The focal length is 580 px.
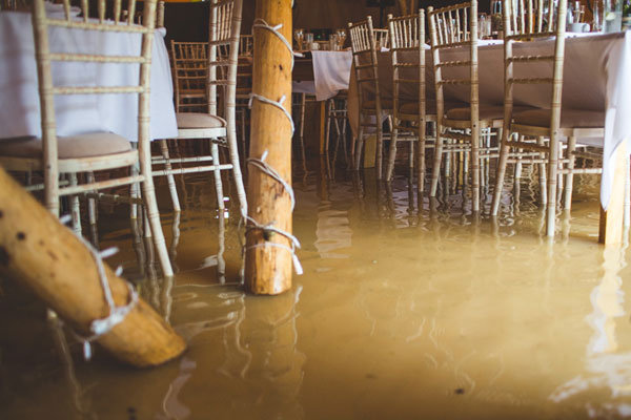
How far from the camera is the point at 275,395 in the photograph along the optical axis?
52.1 inches

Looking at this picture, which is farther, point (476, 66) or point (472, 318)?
point (476, 66)

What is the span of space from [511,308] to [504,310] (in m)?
0.03

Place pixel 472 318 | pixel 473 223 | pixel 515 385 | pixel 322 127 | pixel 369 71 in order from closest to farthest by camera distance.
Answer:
1. pixel 515 385
2. pixel 472 318
3. pixel 473 223
4. pixel 369 71
5. pixel 322 127

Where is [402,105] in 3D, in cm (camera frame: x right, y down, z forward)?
(61, -74, 410)

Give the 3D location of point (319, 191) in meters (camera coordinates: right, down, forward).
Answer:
(0.02, -0.12, 3.88)

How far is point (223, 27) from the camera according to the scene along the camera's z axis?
3.04 meters

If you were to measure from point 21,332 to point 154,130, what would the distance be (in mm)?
1111

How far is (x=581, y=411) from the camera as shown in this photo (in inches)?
48.6

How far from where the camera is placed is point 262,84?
195 cm

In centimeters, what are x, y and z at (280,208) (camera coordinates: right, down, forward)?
(-12, -1, 197)

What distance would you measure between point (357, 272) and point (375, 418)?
99 cm

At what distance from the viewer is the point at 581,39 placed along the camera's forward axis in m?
2.62

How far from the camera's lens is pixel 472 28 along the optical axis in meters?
3.03

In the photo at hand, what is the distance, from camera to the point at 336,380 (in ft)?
4.57

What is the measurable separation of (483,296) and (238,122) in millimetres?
6472

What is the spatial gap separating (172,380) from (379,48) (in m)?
3.79

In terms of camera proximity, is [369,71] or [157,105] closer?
[157,105]

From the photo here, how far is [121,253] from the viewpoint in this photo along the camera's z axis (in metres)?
2.46

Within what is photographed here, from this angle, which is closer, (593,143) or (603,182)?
(603,182)

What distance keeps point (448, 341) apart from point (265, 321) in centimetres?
54

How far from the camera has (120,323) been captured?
1.34 m

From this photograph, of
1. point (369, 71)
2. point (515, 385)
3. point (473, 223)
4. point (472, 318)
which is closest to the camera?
point (515, 385)
